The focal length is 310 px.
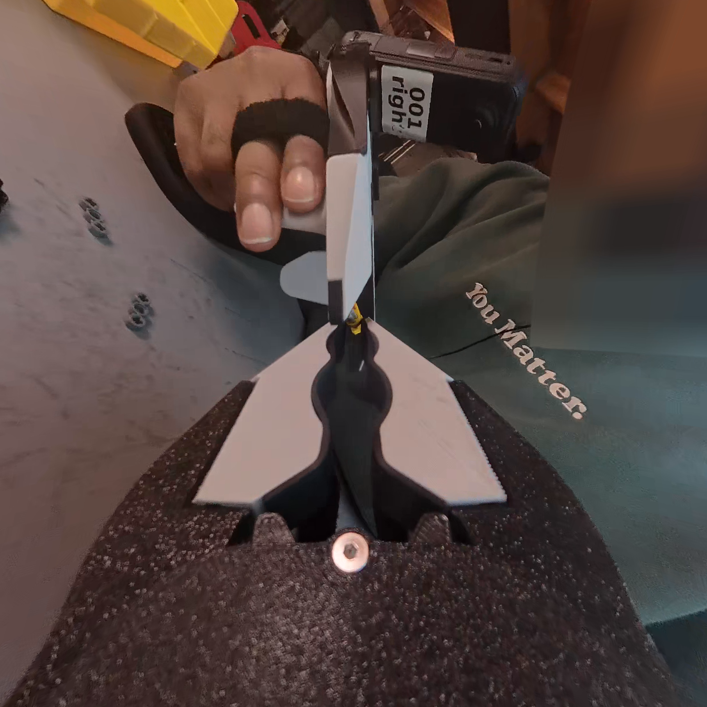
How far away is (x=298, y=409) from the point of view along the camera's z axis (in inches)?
3.38

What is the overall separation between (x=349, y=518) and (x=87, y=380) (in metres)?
0.170

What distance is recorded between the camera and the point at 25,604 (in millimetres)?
82

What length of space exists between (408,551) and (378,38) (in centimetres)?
24.9

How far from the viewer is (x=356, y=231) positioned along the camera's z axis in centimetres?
11.9

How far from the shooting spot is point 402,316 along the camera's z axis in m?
0.279

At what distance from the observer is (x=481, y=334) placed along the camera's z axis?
0.821 feet

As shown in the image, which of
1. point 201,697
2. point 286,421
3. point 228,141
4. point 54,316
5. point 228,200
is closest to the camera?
point 201,697

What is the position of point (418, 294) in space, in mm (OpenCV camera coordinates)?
(59, -54, 283)

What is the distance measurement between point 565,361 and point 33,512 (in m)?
0.282

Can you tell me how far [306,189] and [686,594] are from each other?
0.932 feet

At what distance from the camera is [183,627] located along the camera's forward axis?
0.145ft

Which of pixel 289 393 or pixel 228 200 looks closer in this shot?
pixel 289 393

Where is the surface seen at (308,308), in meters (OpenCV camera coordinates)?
(-0.048, -0.050, 0.343)

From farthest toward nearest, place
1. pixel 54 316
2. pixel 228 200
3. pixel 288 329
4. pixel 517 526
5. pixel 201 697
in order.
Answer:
pixel 288 329
pixel 228 200
pixel 54 316
pixel 517 526
pixel 201 697

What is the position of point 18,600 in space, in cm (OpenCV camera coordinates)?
(-8.5, 6.2, 8.1)

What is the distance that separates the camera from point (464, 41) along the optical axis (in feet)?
11.029

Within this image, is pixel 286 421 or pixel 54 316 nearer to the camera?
pixel 286 421

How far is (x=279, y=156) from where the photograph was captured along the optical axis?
13.6 centimetres

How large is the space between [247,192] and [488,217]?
0.273 metres

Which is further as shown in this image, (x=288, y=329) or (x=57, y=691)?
(x=288, y=329)

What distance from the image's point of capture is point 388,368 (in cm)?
10.2

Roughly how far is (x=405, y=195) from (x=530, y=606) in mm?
390
